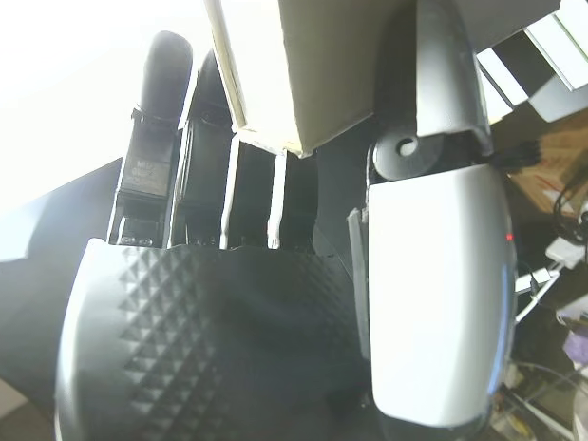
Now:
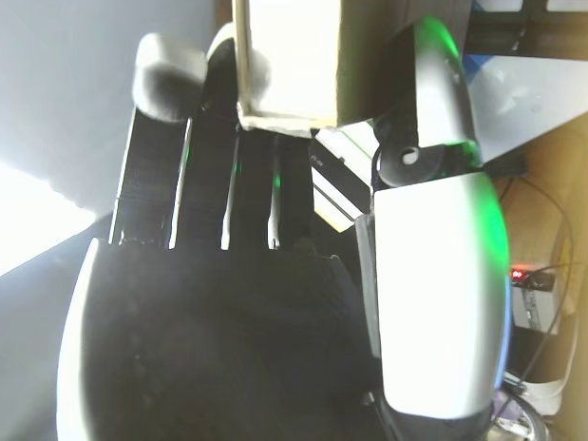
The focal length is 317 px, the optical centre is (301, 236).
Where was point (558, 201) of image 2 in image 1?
out of view
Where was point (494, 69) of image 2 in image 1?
out of view
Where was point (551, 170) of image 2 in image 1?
out of view
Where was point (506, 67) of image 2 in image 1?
out of view
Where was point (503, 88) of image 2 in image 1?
out of view
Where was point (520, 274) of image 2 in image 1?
out of view
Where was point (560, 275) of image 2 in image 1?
out of view
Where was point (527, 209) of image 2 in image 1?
out of view
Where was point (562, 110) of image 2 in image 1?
out of view
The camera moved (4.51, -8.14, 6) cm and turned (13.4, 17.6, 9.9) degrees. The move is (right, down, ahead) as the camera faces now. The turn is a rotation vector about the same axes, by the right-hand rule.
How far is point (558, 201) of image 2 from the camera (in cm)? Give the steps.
Match in image 1: out of view, so can't triangulate
Depth ≈ 80.8 cm
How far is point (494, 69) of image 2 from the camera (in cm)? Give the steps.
Match in image 1: out of view, so can't triangulate
Depth ≈ 45.0 cm
